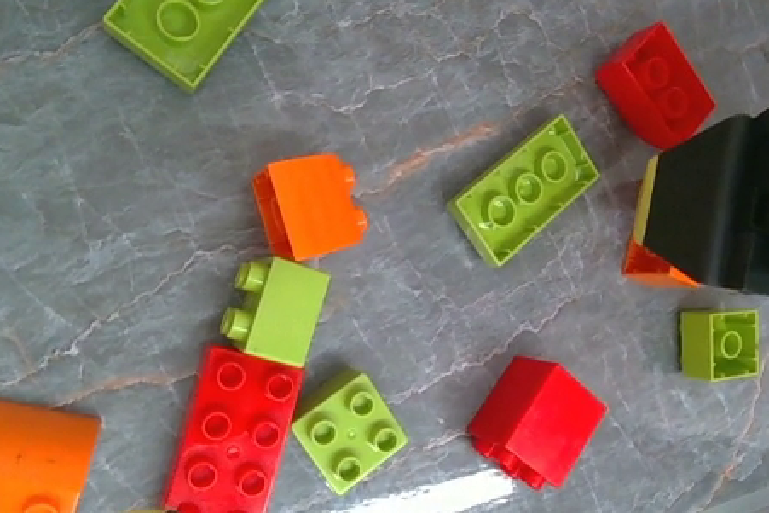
> If the image were rotated by four quarter turns, would the red lego at (534, 423) sit on the left or right?
right
> Suppose the image is rotated so its left edge becomes the top edge. Would the orange lego at (19, 472) be above or below the red lego at (534, 423)?
above
> To carry the orange lego at (19, 472) over to the square green brick at (348, 432), should the arm head toward the right side of the frame?
yes
> Loading items starting from the right side of the image, is the square green brick at (348, 432) loaded after or before the green lego at (183, 12)?
before
